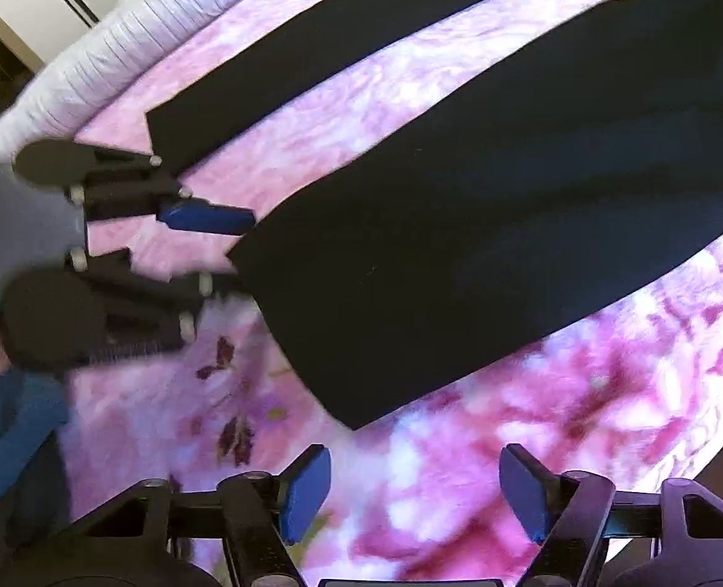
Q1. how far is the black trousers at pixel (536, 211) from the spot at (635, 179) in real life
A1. approximately 2.2 inches

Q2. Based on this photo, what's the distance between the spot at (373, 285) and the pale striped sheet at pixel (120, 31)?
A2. approximately 26.6 inches

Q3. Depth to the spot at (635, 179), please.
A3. approximately 7.8 inches

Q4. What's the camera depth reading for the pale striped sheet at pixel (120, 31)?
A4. approximately 22.8 inches

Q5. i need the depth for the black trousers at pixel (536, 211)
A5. approximately 8.4 inches

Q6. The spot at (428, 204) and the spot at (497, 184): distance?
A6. approximately 1.5 inches

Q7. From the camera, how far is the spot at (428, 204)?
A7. approximately 9.4 inches

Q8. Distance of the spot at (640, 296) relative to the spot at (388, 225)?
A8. approximately 5.2 inches

